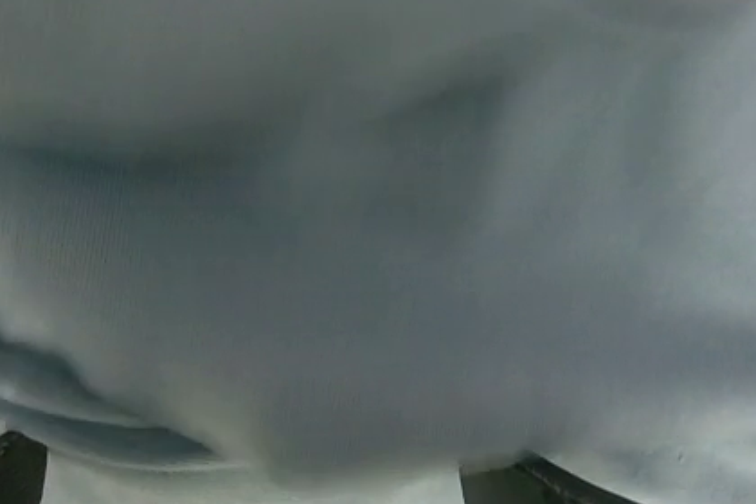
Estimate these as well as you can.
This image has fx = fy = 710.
i need the depth for the cloth at (299,218)
A rough figure will do.
=> About 0.13 meters.
